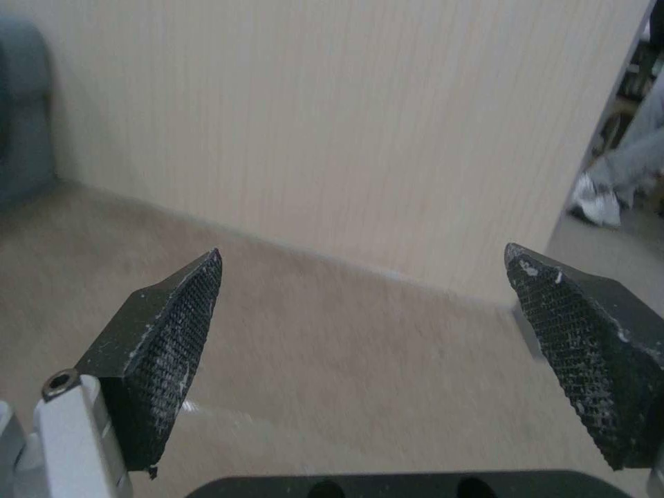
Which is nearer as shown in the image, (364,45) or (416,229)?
(364,45)

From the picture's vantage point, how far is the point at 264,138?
78.7cm

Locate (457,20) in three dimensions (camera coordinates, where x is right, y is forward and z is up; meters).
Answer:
(0.250, 0.674, 0.348)

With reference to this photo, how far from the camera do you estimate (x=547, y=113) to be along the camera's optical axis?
2.351ft

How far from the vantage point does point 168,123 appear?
2.619 ft

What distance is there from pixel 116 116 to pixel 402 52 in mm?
672

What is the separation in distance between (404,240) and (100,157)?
2.489ft

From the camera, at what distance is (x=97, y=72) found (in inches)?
29.86

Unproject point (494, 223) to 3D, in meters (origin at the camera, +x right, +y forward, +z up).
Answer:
(0.386, 0.803, 0.049)

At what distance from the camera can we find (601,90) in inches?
26.09

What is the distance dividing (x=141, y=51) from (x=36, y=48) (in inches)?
7.77

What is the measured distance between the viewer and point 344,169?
799 millimetres

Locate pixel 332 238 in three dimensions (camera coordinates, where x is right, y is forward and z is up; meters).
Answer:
(-0.002, 0.852, 0.024)

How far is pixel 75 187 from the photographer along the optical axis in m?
0.839

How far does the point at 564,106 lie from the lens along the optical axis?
70.9 cm

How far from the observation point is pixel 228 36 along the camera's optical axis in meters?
0.721

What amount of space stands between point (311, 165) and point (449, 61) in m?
0.342

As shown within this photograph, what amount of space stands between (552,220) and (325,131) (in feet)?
1.800

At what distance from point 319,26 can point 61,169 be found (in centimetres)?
67.5
